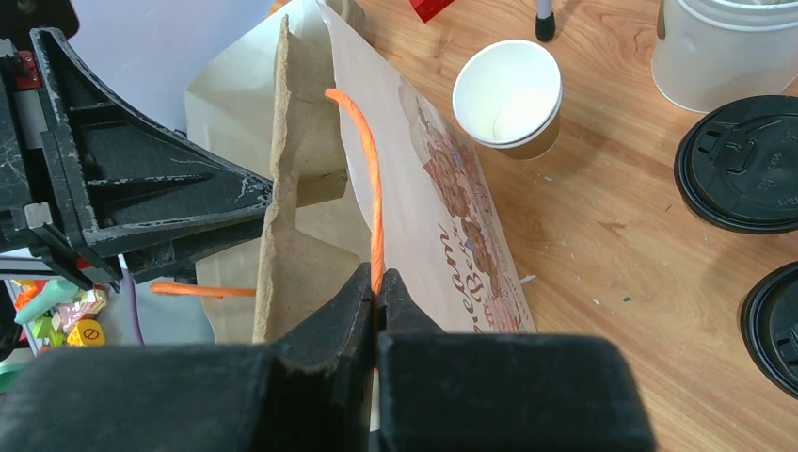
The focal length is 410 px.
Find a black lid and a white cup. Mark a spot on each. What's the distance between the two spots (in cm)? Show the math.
Black lid: pixel (735, 169), depth: about 25.5 cm
White cup: pixel (508, 85), depth: about 35.5 cm
Gap across the image: about 14.6 cm
Depth gap = 35.5 - 25.5 = 10.0 cm
Total distance = sqrt(gap across the image^2 + depth gap^2) = sqrt(14.6^2 + 10.0^2) = 17.7 cm
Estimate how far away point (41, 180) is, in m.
0.16
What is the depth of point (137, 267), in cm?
19.3
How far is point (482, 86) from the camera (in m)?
0.36
